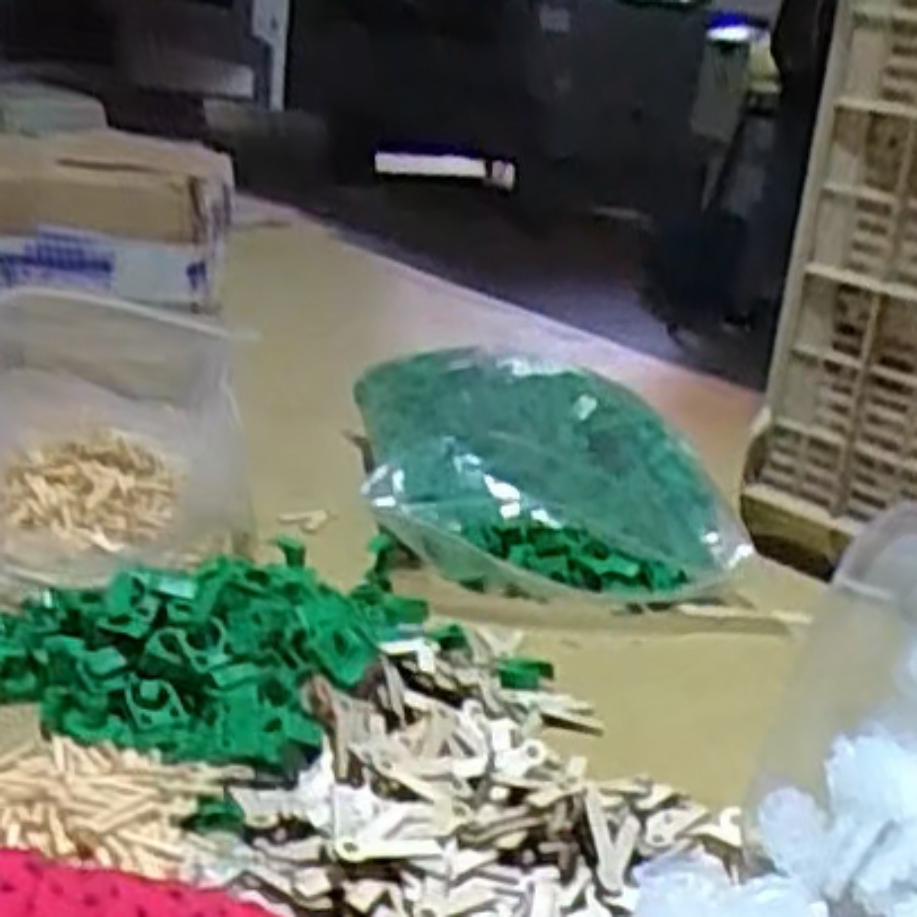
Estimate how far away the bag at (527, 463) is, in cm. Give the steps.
Endpoints: (362, 453), (740, 523)
Physical size ≈ 26.7 cm
Apparent size = √((740 - 362)² + (523 - 453)²) = 384 px
Focal length ≈ 1420 px
Depth = focal length · physical size / apparent size = 1420 · 26.7 / 384 = 98.7 cm
